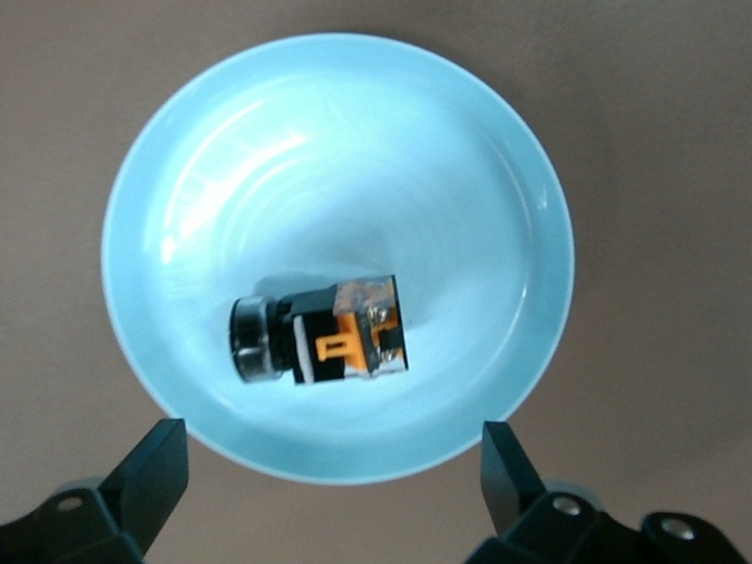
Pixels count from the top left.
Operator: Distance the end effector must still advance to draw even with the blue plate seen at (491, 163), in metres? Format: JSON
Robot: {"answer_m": 0.040}
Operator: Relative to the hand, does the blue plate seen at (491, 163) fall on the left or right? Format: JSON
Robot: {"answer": "right"}
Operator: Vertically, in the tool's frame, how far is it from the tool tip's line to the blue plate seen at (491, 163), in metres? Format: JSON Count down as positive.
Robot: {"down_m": -0.096}
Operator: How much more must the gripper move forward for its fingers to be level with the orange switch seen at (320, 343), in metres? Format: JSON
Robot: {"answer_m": 0.022}
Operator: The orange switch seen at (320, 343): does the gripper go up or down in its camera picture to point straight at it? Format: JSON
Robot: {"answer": "up"}
